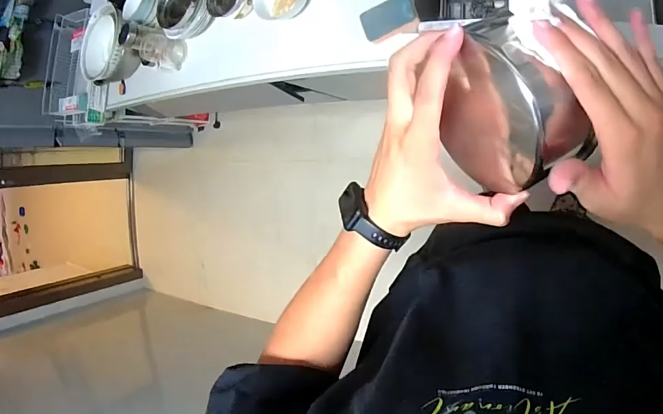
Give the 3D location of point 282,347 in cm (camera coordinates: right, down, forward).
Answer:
(-5.4, 13.8, 40.0)

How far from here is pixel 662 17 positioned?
660 mm

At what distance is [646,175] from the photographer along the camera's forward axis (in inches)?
8.05

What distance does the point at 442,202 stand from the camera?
30.4cm

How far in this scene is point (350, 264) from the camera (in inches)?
14.46

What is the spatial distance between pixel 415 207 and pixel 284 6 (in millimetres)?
727

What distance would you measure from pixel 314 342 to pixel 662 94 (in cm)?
35.9

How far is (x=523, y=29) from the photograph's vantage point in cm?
21.7

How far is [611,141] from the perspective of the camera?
0.207m

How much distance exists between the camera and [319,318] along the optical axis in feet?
1.243

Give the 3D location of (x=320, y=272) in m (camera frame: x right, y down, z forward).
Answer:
(-0.011, 0.061, 0.391)

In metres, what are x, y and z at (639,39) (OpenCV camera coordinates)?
(0.203, -0.119, 0.210)

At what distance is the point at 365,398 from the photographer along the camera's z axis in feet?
0.925

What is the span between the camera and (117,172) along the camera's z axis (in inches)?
91.96
